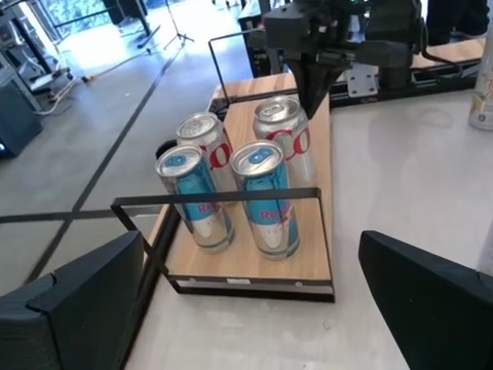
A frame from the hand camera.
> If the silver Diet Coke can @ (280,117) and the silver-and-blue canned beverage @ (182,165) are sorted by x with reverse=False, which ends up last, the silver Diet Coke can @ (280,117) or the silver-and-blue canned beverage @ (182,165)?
the silver Diet Coke can
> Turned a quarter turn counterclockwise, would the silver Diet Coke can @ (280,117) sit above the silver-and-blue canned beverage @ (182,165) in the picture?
yes
